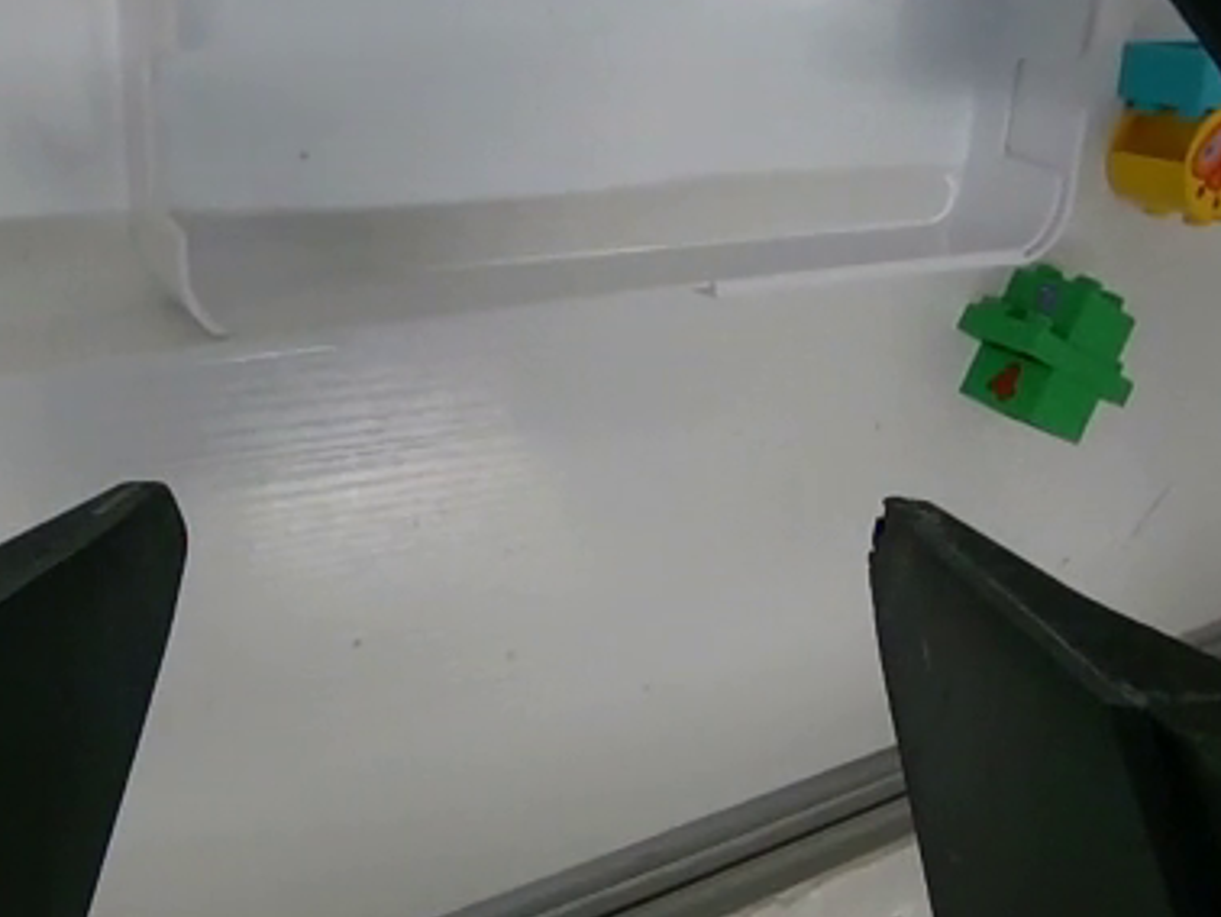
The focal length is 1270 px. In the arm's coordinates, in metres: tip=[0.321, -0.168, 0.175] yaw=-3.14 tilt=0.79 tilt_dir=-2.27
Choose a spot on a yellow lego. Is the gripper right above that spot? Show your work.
Yellow lego: at (1196, 166)
Going straight down, the gripper lands at: (154, 274)
Offset right in the picture ≈ 0.346 m
Offset up in the picture ≈ 0.002 m
Picture right, in the arm's axes = (cos(yaw), sin(yaw)) = (cos(-3.14), sin(-3.14)) = (-1.000, -0.002)
Picture up, in the arm's axes = (-sin(yaw), cos(yaw)) = (0.002, -1.000)
Move = offset right · picture right + offset up · picture up = 0.346 · (-1.000, -0.002) + 0.002 · (0.002, -1.000) = (-0.346, -0.003) m
Goal = tip + move = (0.321, -0.168) + (-0.346, -0.003) = (-0.025, -0.171) m
Length of the move = √((-0.346)² + (-0.003)²) = 0.346 m
Lined up (within 0.02 m)? 0.346 ≥ 0.02, so no
